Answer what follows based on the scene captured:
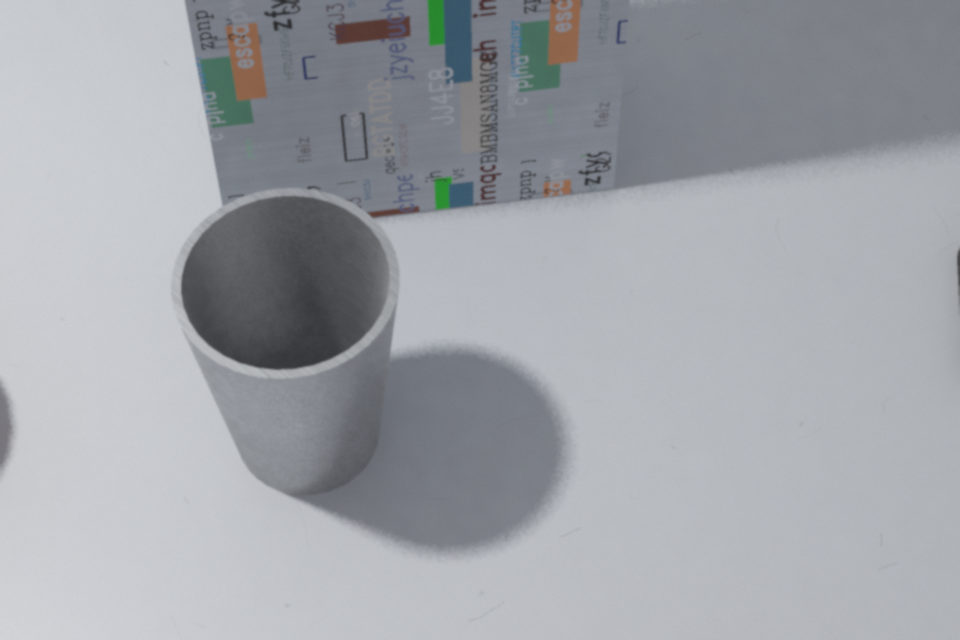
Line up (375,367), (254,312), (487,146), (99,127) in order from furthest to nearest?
1. (99,127)
2. (487,146)
3. (254,312)
4. (375,367)

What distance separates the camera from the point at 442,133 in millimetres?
727

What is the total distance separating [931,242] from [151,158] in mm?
287

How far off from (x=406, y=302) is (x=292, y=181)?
5.8cm

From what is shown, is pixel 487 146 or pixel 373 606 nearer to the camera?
pixel 373 606

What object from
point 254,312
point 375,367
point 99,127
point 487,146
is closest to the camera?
point 375,367

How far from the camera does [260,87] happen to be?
2.271 feet

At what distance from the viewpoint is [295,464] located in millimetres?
679

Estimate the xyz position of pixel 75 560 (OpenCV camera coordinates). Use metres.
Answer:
(-0.133, 0.079, 0.690)

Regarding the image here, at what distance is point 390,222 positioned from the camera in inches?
30.03

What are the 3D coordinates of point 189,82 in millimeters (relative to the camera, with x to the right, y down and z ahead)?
(-110, -90, 798)

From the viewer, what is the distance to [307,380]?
622mm

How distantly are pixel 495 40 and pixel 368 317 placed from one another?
10.0 centimetres

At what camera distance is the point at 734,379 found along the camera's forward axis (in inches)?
28.60

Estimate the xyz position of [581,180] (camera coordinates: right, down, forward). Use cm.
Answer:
(3.7, -5.1, 76.2)

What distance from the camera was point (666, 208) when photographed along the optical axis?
30.14 inches

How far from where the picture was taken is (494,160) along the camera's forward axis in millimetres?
745

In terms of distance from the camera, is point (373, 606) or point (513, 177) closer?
point (373, 606)

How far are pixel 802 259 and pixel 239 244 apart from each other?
0.693ft

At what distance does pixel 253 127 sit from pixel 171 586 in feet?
0.510

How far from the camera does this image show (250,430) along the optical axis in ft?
2.172

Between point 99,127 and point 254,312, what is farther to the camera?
point 99,127

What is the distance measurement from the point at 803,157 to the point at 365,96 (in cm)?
17.5
